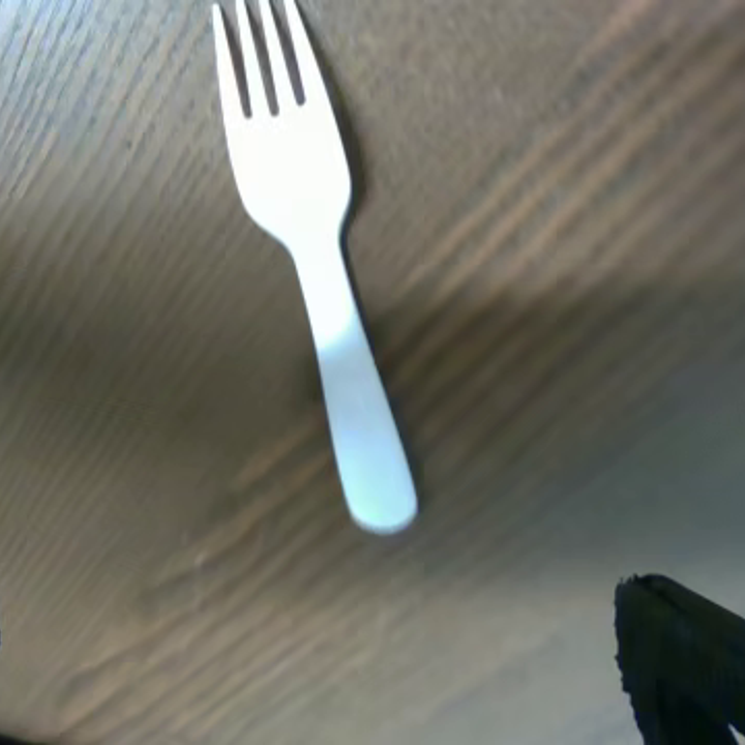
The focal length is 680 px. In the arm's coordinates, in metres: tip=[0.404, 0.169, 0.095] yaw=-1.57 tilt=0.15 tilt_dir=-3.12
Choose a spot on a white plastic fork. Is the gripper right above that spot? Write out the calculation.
White plastic fork: pixel (284, 145)
Going straight down, the gripper lands at: (293, 277)
Offset right in the image ≈ -0.002 m
Offset up in the image ≈ 0.036 m
Image right, in the arm's axes = (cos(yaw), sin(yaw)) = (cos(-1.57), sin(-1.57)) = (0.001, -1.000)
Image up, in the arm's axes = (-sin(yaw), cos(yaw)) = (1.000, 0.001)
Move = offset right × image right + offset up × image up = -0.002 × (0.001, -1.000) + 0.036 × (1.000, 0.001) = (0.036, 0.002) m
Target = tip + move = (0.404, 0.169) + (0.036, 0.002) = (0.440, 0.171) m
Length of the move = √(0.036² + 0.002²) = 0.036 m
Lined up (within 0.02 m)? 0.036 ≥ 0.02, so no
